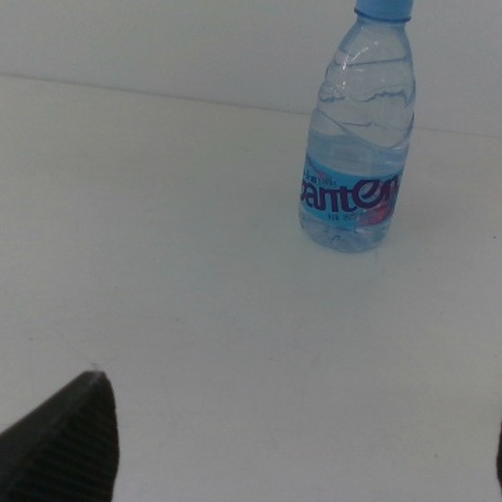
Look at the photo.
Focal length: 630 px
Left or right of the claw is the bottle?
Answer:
Right.
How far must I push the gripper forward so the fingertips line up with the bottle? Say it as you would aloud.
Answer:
Twenty-nine centimetres.
